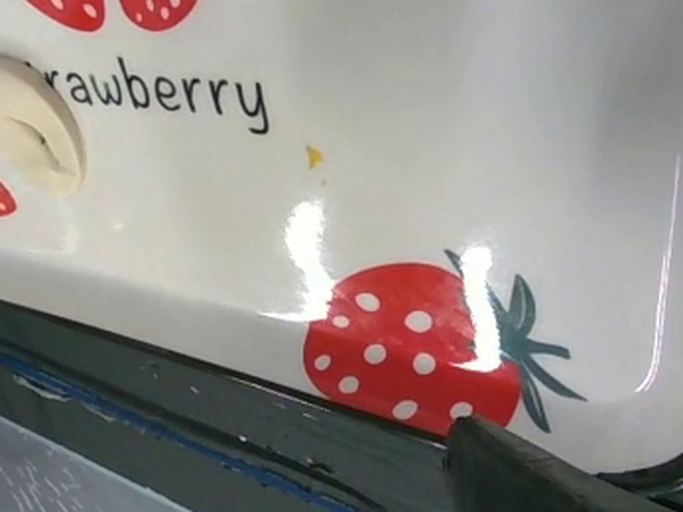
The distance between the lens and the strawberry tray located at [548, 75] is 19.1 centimeters.
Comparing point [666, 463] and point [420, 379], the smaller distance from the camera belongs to point [666, 463].
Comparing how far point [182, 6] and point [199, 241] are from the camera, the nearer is point [182, 6].
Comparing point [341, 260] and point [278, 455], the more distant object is point [278, 455].
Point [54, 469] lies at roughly 49.0 centimeters from the camera.
